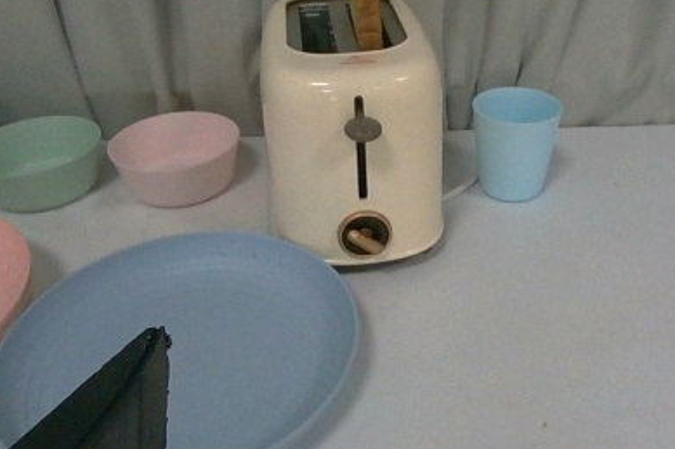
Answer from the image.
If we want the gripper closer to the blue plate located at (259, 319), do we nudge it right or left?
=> left
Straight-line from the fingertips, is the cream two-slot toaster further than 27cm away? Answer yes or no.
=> yes
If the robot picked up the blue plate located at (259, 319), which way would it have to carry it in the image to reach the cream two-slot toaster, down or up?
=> up
